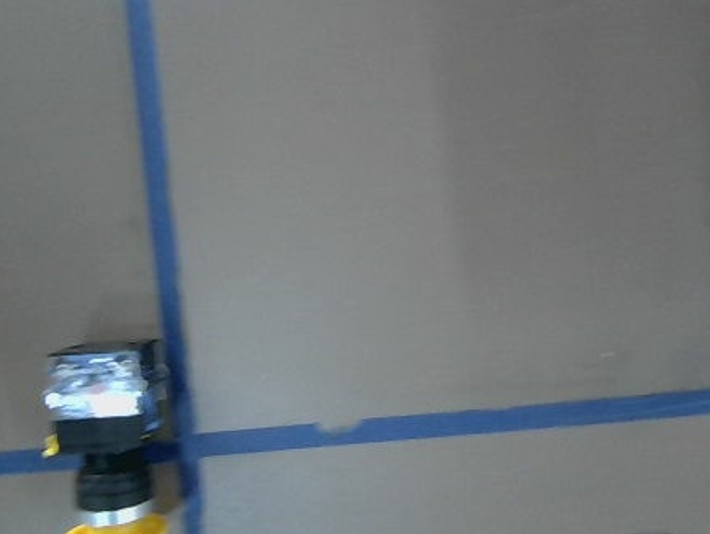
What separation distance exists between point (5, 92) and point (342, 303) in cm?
15.2

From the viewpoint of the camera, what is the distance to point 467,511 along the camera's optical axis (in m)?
0.30

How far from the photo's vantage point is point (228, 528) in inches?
11.99

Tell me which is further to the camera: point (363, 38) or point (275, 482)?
point (275, 482)

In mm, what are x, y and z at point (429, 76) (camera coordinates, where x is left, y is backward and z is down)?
(-27, -281, -70)

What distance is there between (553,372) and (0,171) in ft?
0.74

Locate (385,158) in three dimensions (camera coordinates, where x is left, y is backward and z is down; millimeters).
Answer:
(-11, -285, -41)

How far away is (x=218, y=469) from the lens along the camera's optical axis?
302mm

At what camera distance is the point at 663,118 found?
0.28 m

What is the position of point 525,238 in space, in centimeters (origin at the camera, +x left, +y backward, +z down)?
(-6.4, -28.6, -1.1)

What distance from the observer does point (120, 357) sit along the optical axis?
0.27 m

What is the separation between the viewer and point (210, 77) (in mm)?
285

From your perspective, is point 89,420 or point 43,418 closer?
point 89,420

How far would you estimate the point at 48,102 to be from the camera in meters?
0.29

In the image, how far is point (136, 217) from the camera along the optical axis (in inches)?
11.51

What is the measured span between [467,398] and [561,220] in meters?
0.08

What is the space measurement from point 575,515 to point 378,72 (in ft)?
0.61

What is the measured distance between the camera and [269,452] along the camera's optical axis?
0.30 m

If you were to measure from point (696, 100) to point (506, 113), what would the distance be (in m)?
0.07

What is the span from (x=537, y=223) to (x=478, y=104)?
4.9cm

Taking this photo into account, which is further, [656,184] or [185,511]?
[185,511]
